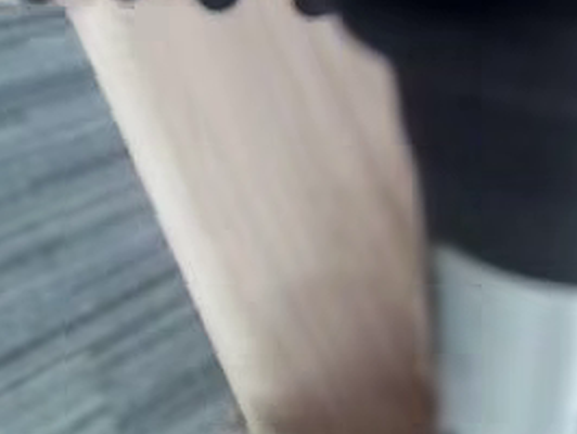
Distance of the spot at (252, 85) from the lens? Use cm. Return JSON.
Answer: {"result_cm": 67.1}
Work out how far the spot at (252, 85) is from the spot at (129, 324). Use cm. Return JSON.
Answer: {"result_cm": 26.6}
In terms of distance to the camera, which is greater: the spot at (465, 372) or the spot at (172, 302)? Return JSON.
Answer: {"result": "spot at (172, 302)"}
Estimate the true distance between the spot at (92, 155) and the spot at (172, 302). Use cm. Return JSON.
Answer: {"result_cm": 16.5}
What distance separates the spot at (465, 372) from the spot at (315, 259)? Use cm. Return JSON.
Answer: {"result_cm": 61.7}
